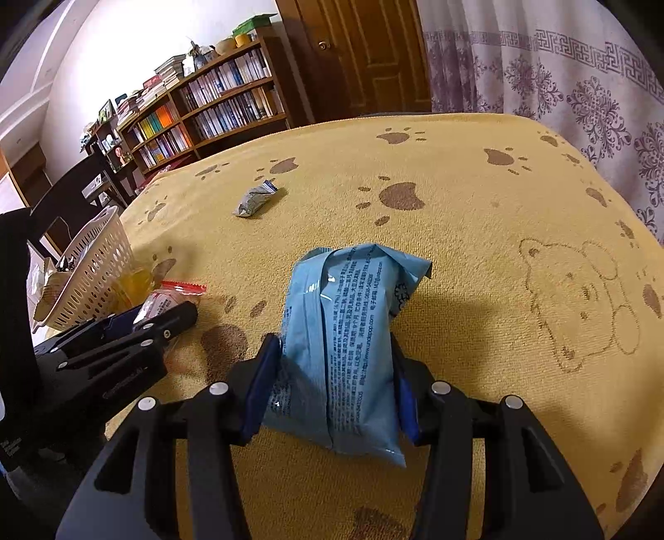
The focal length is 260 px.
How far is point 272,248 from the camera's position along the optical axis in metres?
0.200

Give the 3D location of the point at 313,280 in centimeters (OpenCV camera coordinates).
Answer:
(-0.7, 0.2, 10.5)

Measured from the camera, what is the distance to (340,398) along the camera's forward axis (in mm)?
85

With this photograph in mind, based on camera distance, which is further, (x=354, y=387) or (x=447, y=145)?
(x=447, y=145)

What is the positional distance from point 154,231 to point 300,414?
321 millimetres

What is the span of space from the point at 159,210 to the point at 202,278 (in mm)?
222

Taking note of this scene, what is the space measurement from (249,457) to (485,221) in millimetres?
216

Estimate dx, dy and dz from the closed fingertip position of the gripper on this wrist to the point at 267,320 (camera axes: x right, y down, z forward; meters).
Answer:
(-0.041, -0.007, 0.026)

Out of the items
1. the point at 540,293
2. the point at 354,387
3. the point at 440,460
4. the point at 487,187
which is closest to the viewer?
the point at 440,460

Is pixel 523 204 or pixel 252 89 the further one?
pixel 252 89

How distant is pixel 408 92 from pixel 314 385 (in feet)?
5.431

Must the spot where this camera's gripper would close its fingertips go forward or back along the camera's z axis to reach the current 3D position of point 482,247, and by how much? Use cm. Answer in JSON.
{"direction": "forward", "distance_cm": 2.0}

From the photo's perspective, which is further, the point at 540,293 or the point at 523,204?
the point at 523,204

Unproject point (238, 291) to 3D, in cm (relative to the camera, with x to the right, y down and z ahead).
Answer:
(-6.7, 1.3, 17.8)

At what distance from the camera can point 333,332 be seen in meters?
0.093

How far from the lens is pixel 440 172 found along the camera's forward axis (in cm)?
21.5

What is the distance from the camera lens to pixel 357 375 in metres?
0.085

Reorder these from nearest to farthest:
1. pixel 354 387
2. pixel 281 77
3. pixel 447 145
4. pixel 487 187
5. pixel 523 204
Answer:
pixel 354 387 < pixel 523 204 < pixel 487 187 < pixel 447 145 < pixel 281 77

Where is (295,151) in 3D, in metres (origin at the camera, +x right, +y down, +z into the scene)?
(-0.048, -0.170, 0.325)

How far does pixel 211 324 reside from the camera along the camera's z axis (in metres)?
0.165

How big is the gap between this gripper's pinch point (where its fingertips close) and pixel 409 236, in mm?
93

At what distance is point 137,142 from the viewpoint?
1.614 m

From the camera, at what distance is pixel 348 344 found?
0.294 ft

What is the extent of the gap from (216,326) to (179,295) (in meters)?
0.038

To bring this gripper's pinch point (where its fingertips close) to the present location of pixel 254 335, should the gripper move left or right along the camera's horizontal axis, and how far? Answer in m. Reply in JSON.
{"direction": "left", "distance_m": 0.048}

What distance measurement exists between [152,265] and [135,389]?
201mm

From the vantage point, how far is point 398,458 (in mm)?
75
